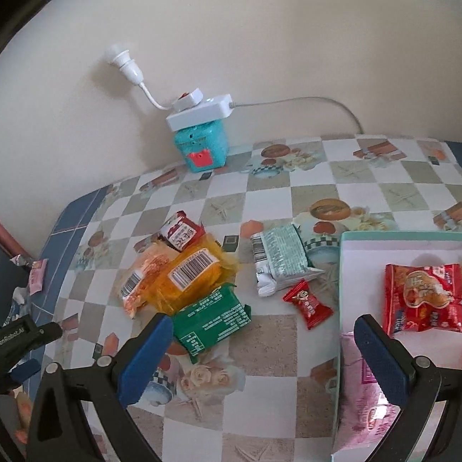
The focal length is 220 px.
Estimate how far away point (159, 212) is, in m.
0.341
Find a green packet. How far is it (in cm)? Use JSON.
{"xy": [209, 321], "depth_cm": 18.5}
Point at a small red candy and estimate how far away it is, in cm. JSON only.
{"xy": [307, 303], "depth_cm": 19.3}
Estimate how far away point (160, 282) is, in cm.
20.6
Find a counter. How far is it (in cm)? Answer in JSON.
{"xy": [360, 177], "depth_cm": 29.4}
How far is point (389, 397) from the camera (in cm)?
6.1
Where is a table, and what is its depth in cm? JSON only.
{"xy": [328, 341], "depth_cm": 18.2}
